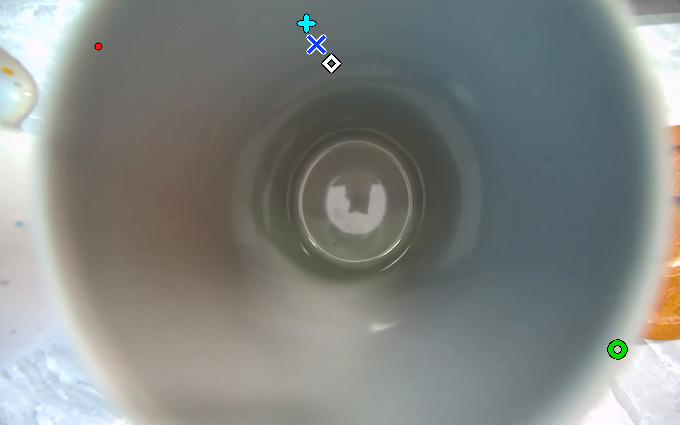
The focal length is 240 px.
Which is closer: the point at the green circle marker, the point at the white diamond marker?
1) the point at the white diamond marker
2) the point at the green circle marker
2)
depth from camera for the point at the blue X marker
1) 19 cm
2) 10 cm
2)
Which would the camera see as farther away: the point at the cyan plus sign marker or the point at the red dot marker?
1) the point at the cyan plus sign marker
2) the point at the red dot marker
1)
